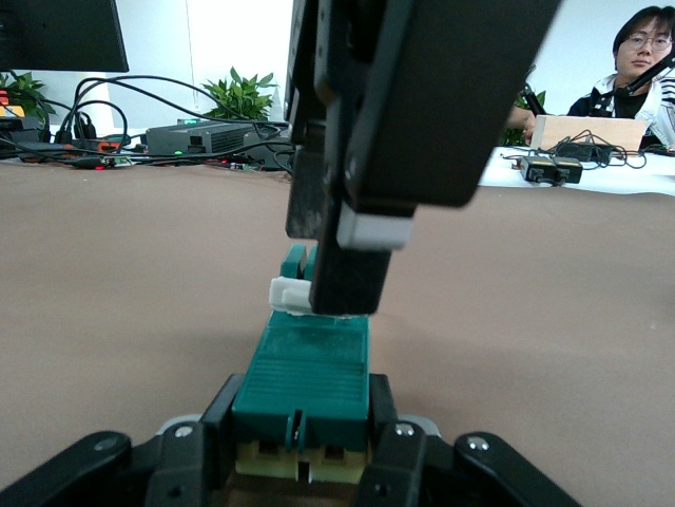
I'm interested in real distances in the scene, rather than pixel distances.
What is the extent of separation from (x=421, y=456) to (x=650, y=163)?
1.190 m

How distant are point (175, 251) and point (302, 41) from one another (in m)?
0.231

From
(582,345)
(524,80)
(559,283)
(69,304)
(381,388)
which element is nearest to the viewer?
(524,80)

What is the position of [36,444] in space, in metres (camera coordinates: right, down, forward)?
(-0.112, 0.069, 0.150)

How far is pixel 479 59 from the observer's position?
0.083m

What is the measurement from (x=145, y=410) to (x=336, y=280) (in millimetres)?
105

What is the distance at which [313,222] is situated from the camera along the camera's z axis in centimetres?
18.6

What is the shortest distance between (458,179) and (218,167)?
61.4 centimetres

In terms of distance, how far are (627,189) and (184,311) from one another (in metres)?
0.732

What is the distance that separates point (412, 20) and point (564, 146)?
1.082m

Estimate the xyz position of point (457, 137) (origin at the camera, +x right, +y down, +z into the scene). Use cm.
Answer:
(2.6, -2.7, 9.2)

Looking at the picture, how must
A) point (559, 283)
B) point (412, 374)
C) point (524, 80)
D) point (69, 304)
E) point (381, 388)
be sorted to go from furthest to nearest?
point (559, 283) → point (69, 304) → point (412, 374) → point (381, 388) → point (524, 80)

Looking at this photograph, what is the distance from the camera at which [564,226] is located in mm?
427

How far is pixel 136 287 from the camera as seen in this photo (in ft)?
0.877

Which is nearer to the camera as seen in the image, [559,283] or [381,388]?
[381,388]

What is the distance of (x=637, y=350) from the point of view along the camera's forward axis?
0.219 metres

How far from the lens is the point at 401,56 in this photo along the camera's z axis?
0.268ft

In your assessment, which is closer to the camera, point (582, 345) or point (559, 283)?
point (582, 345)

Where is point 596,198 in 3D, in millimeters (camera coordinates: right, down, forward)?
(353, -83, 559)

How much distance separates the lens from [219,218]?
1.359 feet

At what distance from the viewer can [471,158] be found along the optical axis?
0.312ft

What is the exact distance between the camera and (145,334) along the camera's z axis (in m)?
0.218

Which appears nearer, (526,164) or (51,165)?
(51,165)
